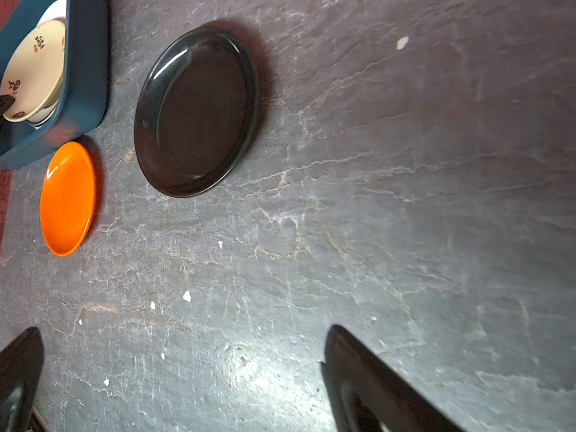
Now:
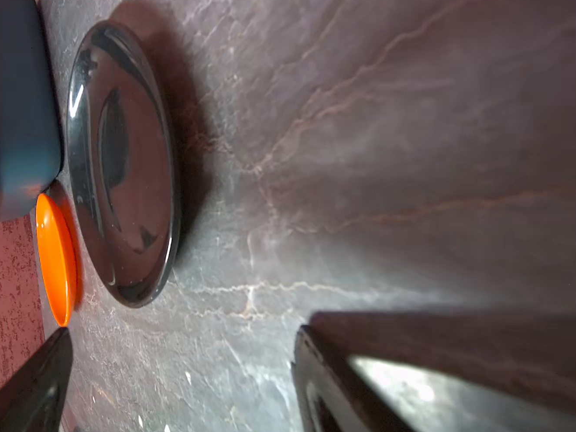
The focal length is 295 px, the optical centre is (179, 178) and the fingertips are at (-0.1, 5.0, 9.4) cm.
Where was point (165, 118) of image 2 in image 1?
[256, 80]
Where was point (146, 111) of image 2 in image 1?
[228, 81]
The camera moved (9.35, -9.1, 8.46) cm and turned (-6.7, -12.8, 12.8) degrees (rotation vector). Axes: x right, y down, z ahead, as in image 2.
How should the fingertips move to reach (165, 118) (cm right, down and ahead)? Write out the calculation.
Match in image 1: (256, 80)
Lens distortion: small
Without the rotation = (256, 80) rotated by (6.7, 12.8, -12.8) degrees = (306, 5)
Shift in x = 306 - 165 = 141 px
Pixels from centre = 306 - 179 = 127 px
Depth = (focal length * move right - pixels from centre * move ahead) / shift = (295 * 9.35 - 127 * 8.46) / 141 = (2758.25 - 1074.42) / 141 = 1683.83 / 141 = 11.9 cm
Right of the camera = (x - centre x) * depth / focal length = (165 - 179) * 11.9 / 295 = -0.6 cm
Down from the camera = (y - centre y) * depth / focal length = (118 - 178) * 11.9 / 295 = -2.4 cm
Offset = (right, down, depth) - fingertips = (-0.6, -2.4, 11.9) - (-0.1, 5.0, 9.4) = (-0.5, -7.4, 2.5) cm
Would the fingertips close on that exact spot? no
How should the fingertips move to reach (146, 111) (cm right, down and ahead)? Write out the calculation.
Match in image 1: (228, 81)
Lens distortion: small
Without the rotation = (228, 81) rotated by (6.7, 12.8, -12.8) degrees = (273, 17)
Shift in x = 273 - 146 = 127 px
Pixels from centre = 273 - 179 = 94 px
Depth = (focal length * move right - pixels from centre * move ahead) / shift = (295 * 9.35 - 94 * 8.46) / 127 = (2758.25 - 795.24) / 127 = 1963.01 / 127 = 15.5 cm
Right of the camera ~ -1.7 cm
Down from the camera ~ -3.3 cm
Offset = (right, down, depth) - fingertips = (-1.7, -3.3, 15.5) - (-0.1, 5.0, 9.4) = (-1.6, -8.3, 6.1) cm
Would the fingertips close on that exact spot? no
